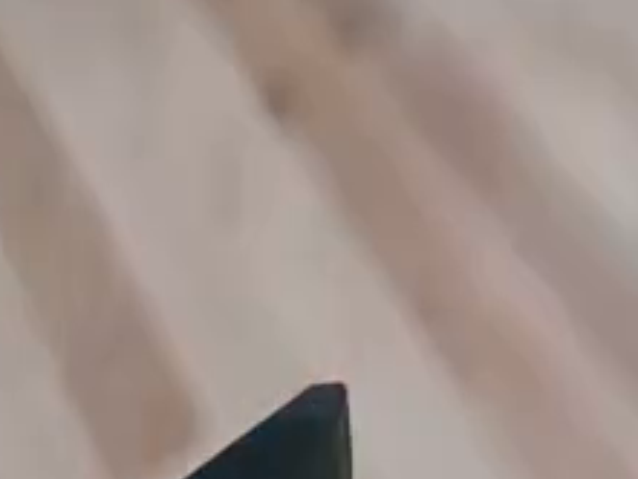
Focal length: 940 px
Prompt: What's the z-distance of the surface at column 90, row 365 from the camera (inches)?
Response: 16 inches

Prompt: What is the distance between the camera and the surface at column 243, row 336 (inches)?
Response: 15 inches

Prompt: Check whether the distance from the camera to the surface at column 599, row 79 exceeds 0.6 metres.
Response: No

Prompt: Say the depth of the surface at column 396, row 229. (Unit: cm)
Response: 37 centimetres

